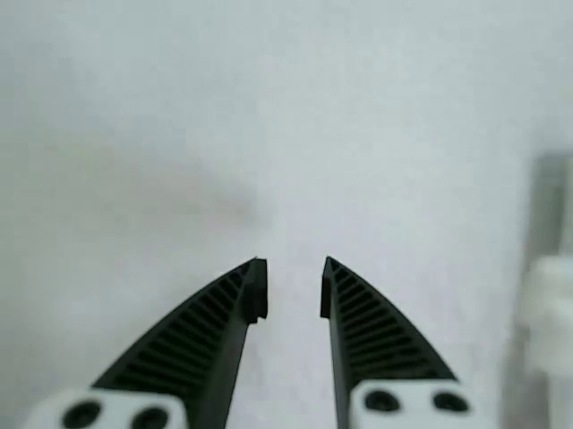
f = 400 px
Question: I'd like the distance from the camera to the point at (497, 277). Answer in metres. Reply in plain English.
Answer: About 0.156 m.

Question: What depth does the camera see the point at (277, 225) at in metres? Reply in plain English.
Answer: It's roughly 0.152 m from the lens.

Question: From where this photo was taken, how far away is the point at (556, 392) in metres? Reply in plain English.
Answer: I'd estimate 0.164 m.

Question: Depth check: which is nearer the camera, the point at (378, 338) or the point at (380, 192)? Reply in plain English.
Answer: Closer: the point at (378, 338)

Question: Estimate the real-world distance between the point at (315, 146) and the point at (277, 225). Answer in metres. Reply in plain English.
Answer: My estimate is 0.033 m.

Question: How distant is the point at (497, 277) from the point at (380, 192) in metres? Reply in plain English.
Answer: About 0.057 m, straight-line.

